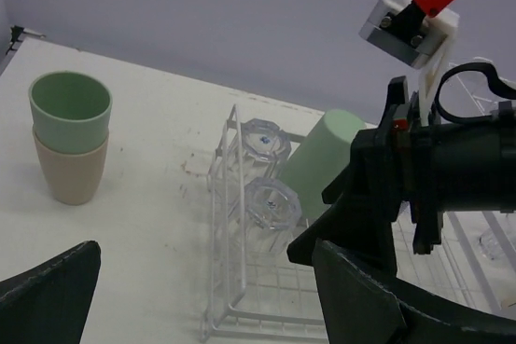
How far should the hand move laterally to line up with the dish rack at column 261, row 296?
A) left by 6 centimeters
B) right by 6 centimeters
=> B) right by 6 centimeters
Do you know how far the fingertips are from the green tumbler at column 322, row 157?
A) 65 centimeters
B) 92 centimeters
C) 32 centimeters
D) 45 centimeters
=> C) 32 centimeters
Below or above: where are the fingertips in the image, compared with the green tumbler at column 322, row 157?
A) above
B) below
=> B) below
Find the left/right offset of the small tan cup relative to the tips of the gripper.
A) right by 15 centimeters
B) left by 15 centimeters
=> B) left by 15 centimeters
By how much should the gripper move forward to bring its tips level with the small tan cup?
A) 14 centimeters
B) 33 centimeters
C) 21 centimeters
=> C) 21 centimeters
